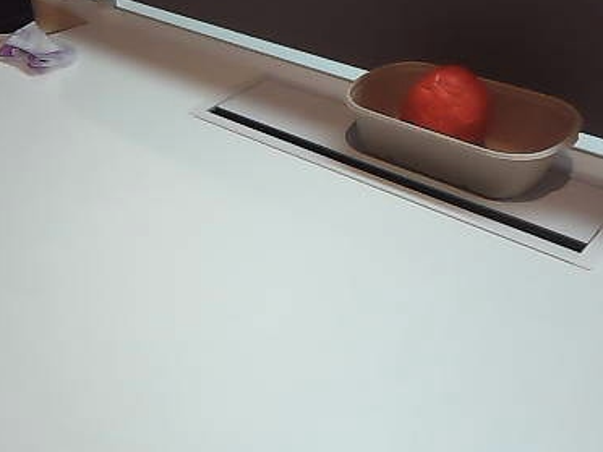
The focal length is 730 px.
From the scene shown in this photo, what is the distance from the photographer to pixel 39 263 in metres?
0.528

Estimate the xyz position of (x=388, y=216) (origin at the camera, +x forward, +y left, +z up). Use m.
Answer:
(0.578, -0.067, 0.007)

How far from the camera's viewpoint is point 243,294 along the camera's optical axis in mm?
500

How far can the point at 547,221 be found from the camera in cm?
57.2

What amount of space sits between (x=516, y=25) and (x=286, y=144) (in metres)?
0.215

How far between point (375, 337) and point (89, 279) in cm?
20.4

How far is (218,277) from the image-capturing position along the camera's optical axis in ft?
1.689

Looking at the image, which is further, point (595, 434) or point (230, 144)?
point (230, 144)

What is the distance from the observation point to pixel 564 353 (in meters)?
0.457

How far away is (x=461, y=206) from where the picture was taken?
1.931 feet

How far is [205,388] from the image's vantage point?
0.430 metres

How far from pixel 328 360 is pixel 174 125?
339 millimetres

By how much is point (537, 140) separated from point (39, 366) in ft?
1.408

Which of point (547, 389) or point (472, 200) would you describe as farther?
point (472, 200)

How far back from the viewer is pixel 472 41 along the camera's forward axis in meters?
0.659

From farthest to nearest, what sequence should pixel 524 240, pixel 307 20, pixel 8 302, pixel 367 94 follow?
1. pixel 307 20
2. pixel 367 94
3. pixel 524 240
4. pixel 8 302

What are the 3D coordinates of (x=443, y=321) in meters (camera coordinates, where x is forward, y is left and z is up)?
(0.480, -0.091, -0.062)

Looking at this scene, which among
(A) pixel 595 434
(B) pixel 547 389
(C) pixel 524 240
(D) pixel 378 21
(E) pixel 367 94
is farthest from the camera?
(D) pixel 378 21

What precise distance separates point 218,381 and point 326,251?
5.75 inches

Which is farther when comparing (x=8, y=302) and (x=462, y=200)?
(x=462, y=200)

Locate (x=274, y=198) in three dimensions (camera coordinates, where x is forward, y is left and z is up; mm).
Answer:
(598, 22, 22)

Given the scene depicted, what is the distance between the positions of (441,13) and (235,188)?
0.240 meters

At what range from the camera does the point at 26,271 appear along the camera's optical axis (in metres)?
0.519
